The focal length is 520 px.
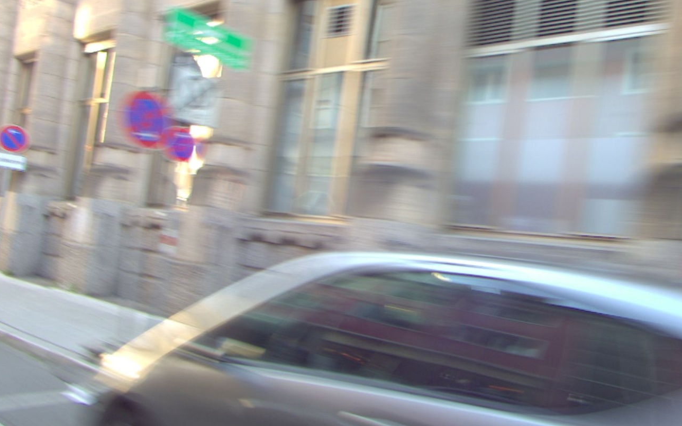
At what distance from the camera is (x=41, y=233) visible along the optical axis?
12.6m

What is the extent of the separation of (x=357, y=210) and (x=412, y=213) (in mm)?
680

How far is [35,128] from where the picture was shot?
12.8 meters

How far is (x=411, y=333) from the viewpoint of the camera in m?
3.54

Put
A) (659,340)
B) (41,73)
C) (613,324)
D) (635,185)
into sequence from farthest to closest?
1. (41,73)
2. (635,185)
3. (613,324)
4. (659,340)

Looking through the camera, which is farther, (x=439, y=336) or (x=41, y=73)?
(x=41, y=73)

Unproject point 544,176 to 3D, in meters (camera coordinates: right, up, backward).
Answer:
(2.38, 0.41, -5.98)

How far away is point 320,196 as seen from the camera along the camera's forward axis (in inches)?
327

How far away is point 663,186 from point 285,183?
5.84 metres

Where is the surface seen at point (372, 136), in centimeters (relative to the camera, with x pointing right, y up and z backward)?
(48, 107, -778)

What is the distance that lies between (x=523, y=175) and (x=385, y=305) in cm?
333

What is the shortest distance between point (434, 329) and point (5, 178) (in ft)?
50.1

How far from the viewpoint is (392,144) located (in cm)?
633

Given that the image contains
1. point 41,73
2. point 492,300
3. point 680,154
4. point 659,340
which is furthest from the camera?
point 41,73

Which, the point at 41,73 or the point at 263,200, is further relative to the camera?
the point at 41,73

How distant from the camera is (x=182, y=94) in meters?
6.28

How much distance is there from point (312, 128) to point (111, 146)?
4.49 meters

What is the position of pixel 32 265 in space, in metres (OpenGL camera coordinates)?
(-6.98, -1.18, -12.49)

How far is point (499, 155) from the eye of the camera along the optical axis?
20.9ft

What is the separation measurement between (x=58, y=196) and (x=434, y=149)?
1003 cm

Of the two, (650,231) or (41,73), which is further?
(41,73)

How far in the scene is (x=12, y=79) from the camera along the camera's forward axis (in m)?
15.3

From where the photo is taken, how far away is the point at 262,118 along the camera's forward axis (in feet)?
28.5
